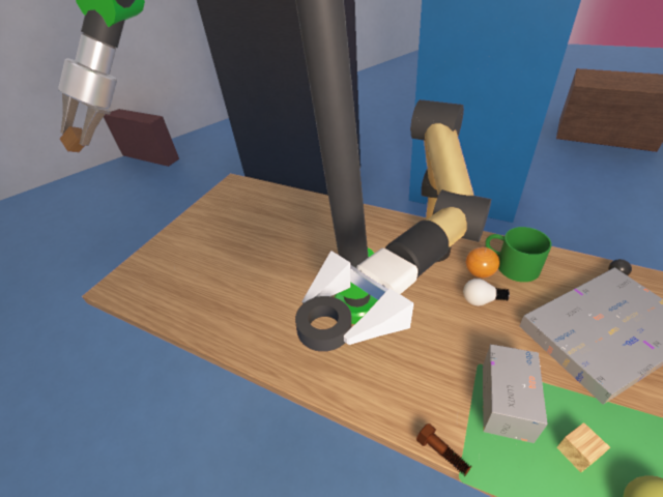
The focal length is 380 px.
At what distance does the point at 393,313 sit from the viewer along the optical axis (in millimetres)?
393

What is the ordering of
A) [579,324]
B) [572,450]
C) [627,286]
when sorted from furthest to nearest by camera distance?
[627,286] → [579,324] → [572,450]

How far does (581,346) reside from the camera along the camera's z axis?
0.664 metres

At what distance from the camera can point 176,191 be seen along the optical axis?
8.206 ft

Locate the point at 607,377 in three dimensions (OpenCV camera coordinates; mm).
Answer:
(446, 209, 620)

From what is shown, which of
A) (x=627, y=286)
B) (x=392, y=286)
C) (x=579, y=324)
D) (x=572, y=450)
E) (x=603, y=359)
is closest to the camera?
(x=392, y=286)

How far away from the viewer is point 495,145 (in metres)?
1.780

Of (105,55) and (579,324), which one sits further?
(579,324)

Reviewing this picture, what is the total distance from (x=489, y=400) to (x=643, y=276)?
49.9 centimetres

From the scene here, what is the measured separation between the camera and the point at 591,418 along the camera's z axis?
0.610 m

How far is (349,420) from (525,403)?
0.896ft

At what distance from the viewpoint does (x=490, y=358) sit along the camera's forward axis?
62.6cm

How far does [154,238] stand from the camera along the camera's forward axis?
104.1 centimetres

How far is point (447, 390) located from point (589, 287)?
0.365 metres

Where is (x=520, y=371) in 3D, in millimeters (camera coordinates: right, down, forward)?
(297, 193, 604)

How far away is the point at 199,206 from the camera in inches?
44.70

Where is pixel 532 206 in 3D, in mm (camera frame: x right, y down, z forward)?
(1096, -228, 2086)

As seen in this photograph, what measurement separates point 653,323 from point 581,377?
0.589ft

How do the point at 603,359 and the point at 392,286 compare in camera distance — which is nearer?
the point at 392,286

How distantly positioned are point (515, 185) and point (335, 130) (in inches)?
63.66

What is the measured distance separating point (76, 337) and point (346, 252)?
5.198ft

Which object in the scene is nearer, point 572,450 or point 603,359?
point 572,450

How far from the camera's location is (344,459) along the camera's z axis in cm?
123.5
